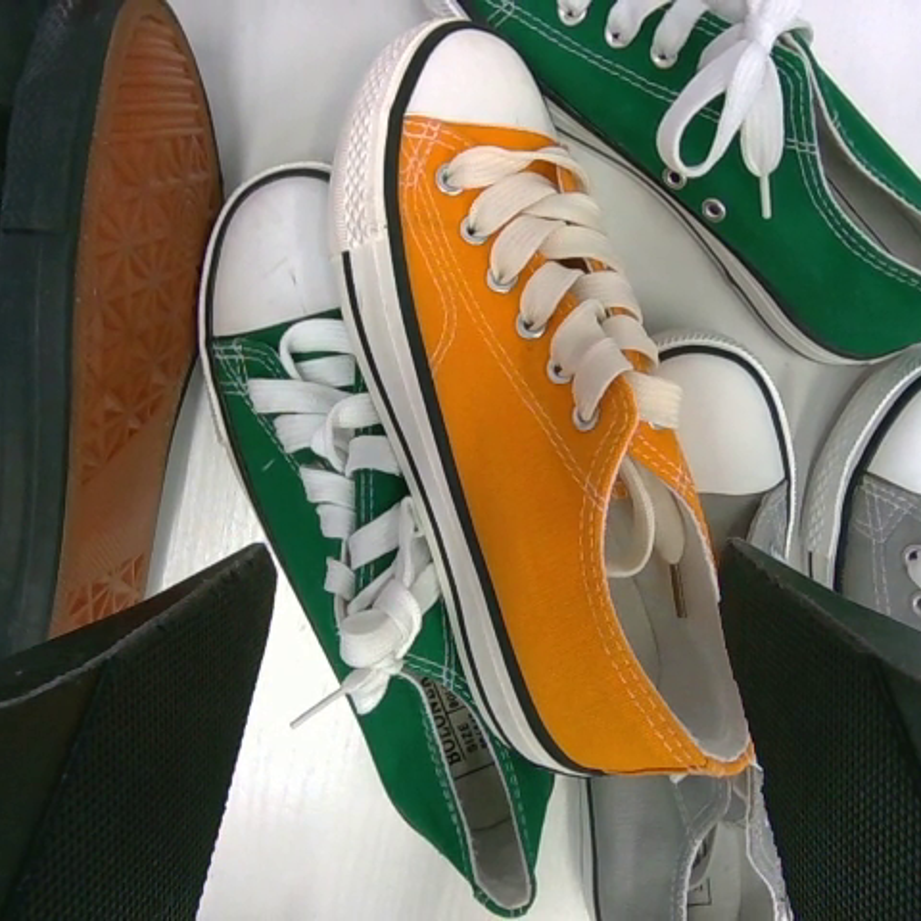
What's the grasp width for the orange shoe at (507, 350)?
0.079 m

What size is the orange shoe at (507, 350) along its longest edge?
0.229 m

